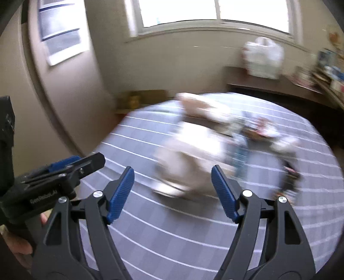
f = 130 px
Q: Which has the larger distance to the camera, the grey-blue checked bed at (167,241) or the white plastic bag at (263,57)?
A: the white plastic bag
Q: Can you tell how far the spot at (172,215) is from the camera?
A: 15.3 centimetres
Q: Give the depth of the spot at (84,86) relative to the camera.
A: 68.3 centimetres
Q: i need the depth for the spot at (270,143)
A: 21.4 centimetres
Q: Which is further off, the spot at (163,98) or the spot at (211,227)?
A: the spot at (163,98)
